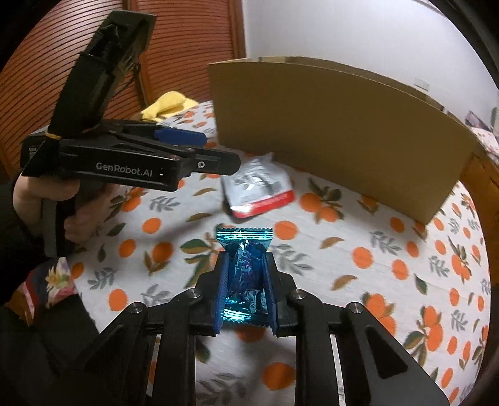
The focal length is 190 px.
Of the pouch at pixel (259, 187) and the shiny blue snack packet at pixel (245, 275), the one in front from the camera's view is the shiny blue snack packet.
As the crow flies, the pouch at pixel (259, 187) to the shiny blue snack packet at pixel (245, 275) is 9.4 cm.
Side to side, the width of the pouch at pixel (259, 187) is about 6.9 cm.
